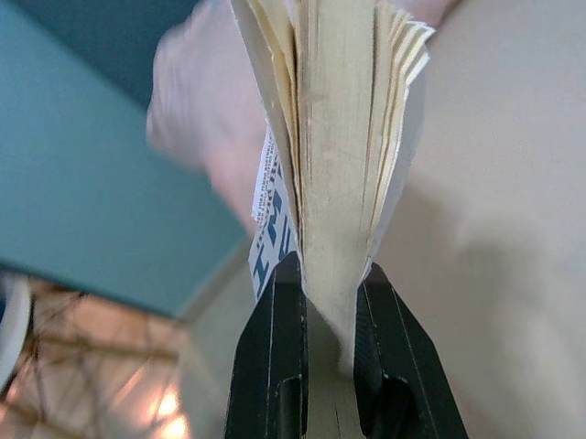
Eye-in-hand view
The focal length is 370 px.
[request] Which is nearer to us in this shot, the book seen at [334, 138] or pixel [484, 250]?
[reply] the book seen at [334, 138]
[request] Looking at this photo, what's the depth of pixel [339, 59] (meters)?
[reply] approximately 0.08 meters
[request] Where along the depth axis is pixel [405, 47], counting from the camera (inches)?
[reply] approximately 3 inches
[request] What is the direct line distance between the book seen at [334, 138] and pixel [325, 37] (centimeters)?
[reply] approximately 2 centimeters
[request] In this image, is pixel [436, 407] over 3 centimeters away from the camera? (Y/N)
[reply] Y
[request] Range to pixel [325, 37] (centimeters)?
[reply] approximately 7 centimeters
